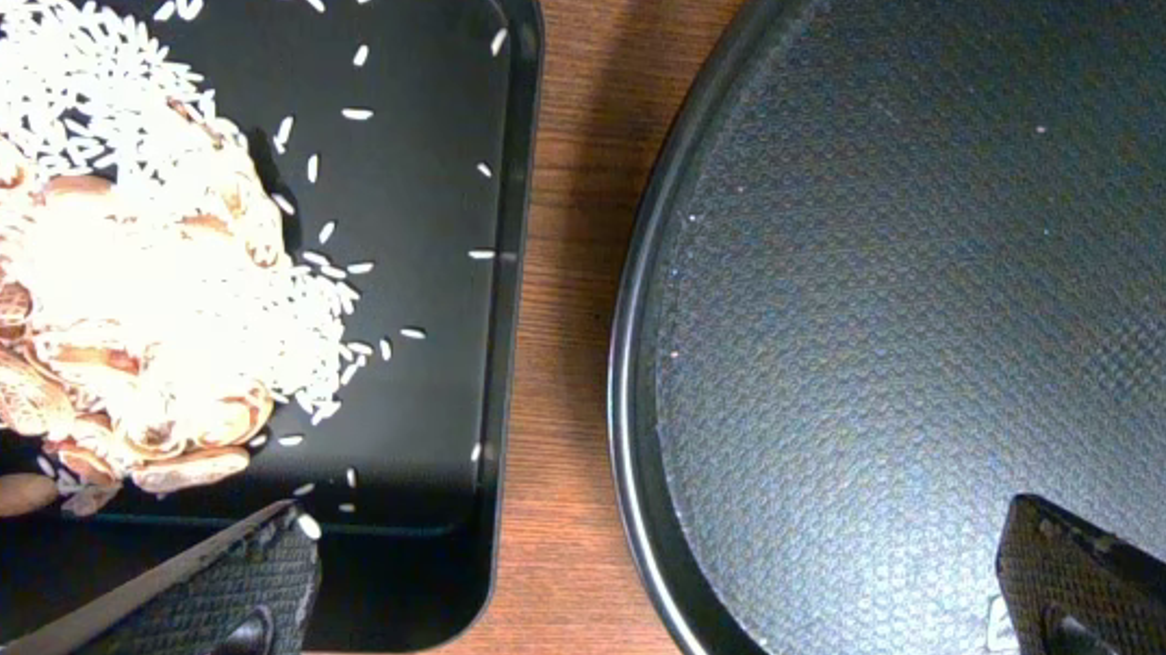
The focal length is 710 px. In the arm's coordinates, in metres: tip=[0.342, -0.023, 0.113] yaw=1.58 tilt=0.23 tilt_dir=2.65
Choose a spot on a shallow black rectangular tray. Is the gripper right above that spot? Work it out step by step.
Shallow black rectangular tray: pixel (417, 209)
Where the gripper would land: (618, 318)
Gap right in the image ≈ -0.055 m
Gap up in the image ≈ 0.029 m
Image right, in the arm's axes = (cos(yaw), sin(yaw)) = (cos(1.58), sin(1.58)) = (-0.009, 1.000)
Image up, in the arm's axes = (-sin(yaw), cos(yaw)) = (-1.000, -0.009)
Move = gap right × image right + gap up × image up = -0.055 × (-0.009, 1.000) + 0.029 × (-1.000, -0.009) = (-0.029, -0.055) m
Target = tip + move = (0.342, -0.023) + (-0.029, -0.055) = (0.313, -0.078) m
Distance to move = √((-0.029)² + (-0.055)²) = 0.062 m
Lined up (within 0.02 m)? 0.062 ≥ 0.02, so no
